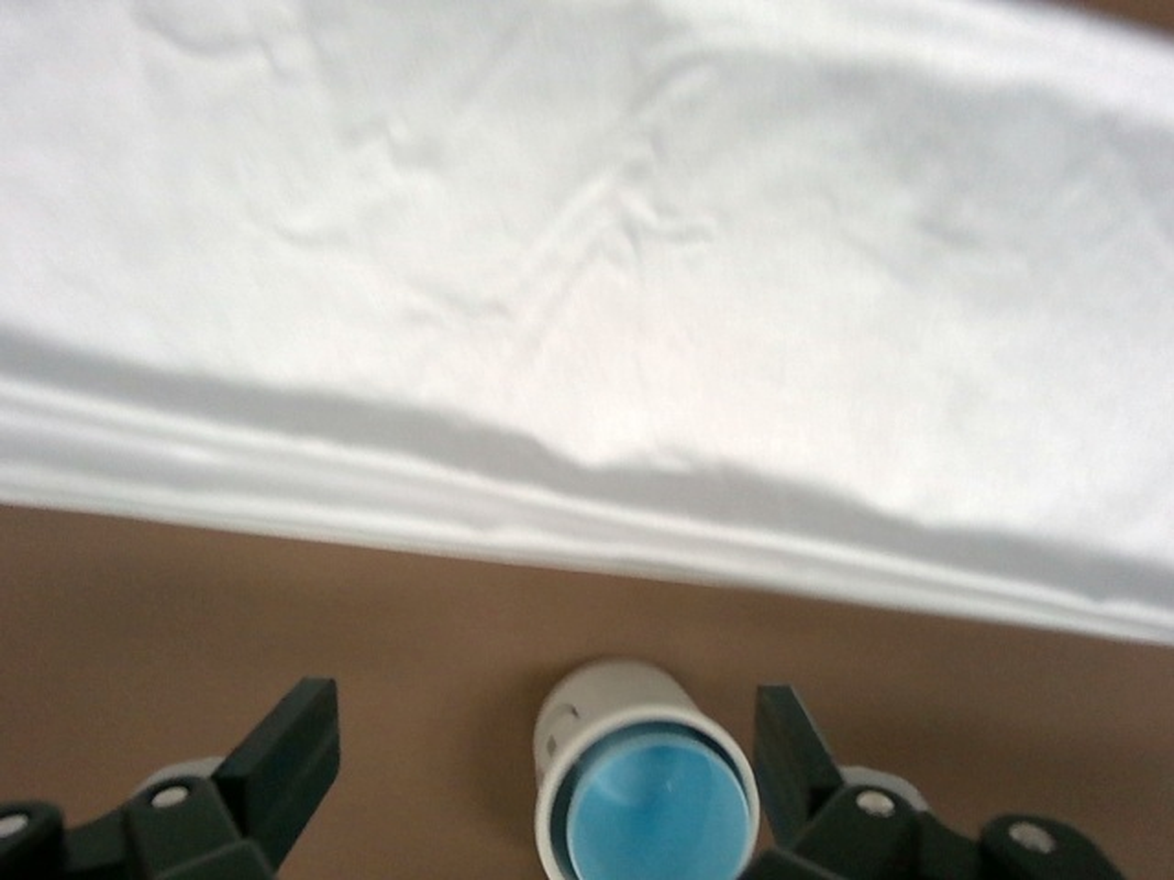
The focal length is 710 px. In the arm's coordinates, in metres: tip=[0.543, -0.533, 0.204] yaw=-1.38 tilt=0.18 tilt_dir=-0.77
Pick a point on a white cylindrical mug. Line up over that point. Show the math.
White cylindrical mug: pixel (646, 787)
Spot straight below the gripper: (516, 575)
Gap right in the image ~ 0.049 m
Gap up in the image ~ -0.077 m
Image right, in the arm's axes = (cos(yaw), sin(yaw)) = (cos(-1.38), sin(-1.38)) = (0.190, -0.982)
Image up, in the arm's axes = (-sin(yaw), cos(yaw)) = (0.982, 0.190)
Move = gap right * image right + gap up * image up = 0.049 * (0.190, -0.982) + (-0.077) * (0.982, 0.190) = (-0.066, -0.063) m
Goal = tip + move = (0.543, -0.533) + (-0.066, -0.063) = (0.477, -0.596) m
Length of the move = sqrt((-0.066)**2 + (-0.063)**2) = 0.091 m
Lined up before the move (within 0.02 m)? 0.091 >= 0.02, so no
